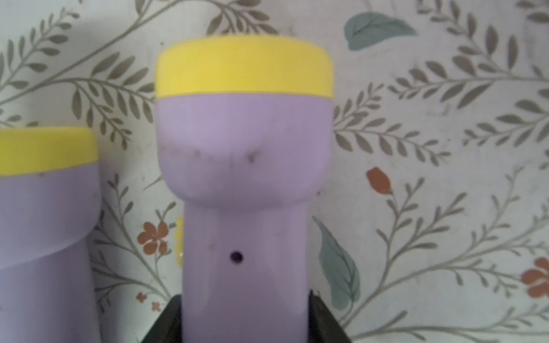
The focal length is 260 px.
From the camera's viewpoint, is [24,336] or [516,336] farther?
[516,336]

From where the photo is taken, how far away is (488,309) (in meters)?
0.103

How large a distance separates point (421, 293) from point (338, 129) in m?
0.063

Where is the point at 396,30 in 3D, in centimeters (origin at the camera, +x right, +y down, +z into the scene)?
(4.1, -4.5, 9.3)

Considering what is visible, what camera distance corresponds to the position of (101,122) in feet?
0.305

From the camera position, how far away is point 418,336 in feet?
0.338

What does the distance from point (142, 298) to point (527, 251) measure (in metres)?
0.140

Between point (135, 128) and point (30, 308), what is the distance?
2.39 inches

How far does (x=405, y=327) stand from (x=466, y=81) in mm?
83

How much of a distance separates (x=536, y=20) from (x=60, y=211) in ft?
0.520

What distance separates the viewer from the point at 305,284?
7.8 cm

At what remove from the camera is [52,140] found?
0.065 metres

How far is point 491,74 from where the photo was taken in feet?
0.313

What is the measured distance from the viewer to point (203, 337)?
0.232ft

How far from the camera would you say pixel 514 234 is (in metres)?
0.100

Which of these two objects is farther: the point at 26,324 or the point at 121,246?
the point at 121,246

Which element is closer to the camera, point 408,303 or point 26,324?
point 26,324

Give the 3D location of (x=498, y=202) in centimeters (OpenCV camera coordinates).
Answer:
(7.6, 1.0, 9.9)

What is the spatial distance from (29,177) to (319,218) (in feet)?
0.292

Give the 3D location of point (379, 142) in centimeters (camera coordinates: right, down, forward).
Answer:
(3.6, -1.0, 9.7)

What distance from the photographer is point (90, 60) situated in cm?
9.1
